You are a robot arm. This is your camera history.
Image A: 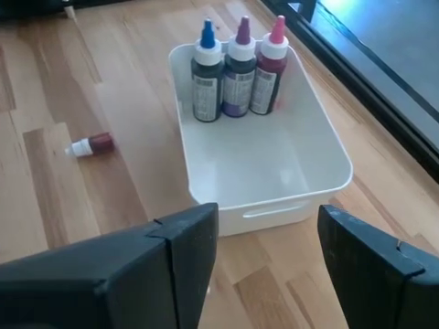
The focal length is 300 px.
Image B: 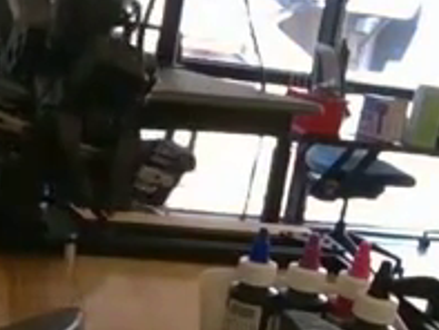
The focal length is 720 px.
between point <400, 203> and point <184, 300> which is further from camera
Point <400, 203>.

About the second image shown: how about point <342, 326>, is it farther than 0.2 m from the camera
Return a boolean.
True

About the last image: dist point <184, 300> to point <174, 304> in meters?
0.019 m.

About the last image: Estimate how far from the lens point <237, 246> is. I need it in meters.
0.843 m.

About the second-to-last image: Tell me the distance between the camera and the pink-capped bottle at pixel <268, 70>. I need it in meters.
0.317 m.

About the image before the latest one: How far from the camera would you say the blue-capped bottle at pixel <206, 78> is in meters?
0.306 m.

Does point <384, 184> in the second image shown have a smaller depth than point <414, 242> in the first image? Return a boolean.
False

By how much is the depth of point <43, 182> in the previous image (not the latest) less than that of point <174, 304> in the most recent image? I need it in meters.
0.358 m.

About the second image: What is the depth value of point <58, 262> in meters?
0.731 m.

